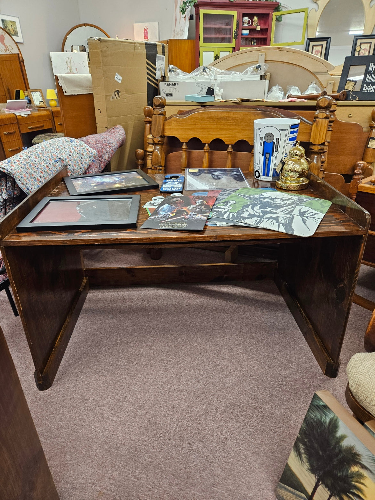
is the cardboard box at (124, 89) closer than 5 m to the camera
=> yep
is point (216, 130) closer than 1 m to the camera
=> nope
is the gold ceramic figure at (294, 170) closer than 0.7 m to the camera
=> nope
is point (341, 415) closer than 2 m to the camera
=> yep
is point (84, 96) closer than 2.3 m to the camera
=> nope
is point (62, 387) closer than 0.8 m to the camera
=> nope
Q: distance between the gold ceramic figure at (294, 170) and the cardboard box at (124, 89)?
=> about 1.4 m
